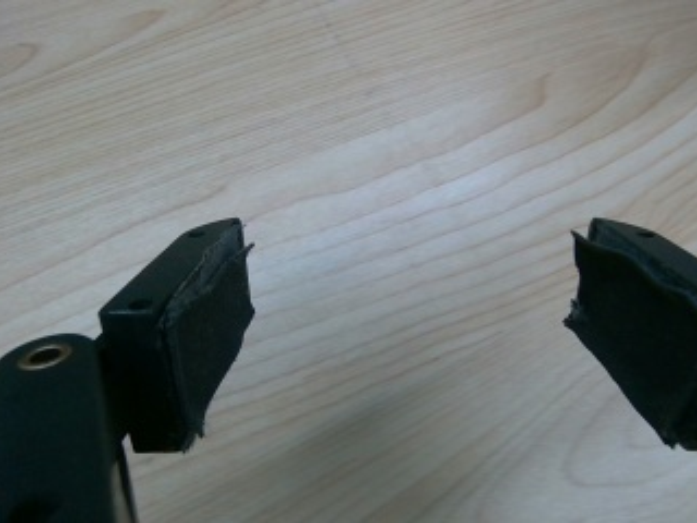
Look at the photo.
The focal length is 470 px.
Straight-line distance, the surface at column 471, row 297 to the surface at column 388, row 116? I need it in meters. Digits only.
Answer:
0.077
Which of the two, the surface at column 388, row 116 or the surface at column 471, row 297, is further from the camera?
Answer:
surface at column 388, row 116
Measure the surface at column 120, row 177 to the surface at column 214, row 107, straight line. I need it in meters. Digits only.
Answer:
0.043
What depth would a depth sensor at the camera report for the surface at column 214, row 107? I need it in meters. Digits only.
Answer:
0.183
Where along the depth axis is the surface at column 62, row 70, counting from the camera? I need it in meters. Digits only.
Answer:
0.192
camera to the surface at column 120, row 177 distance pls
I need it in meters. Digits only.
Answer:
0.171
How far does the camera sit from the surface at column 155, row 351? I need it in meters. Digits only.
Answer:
0.074
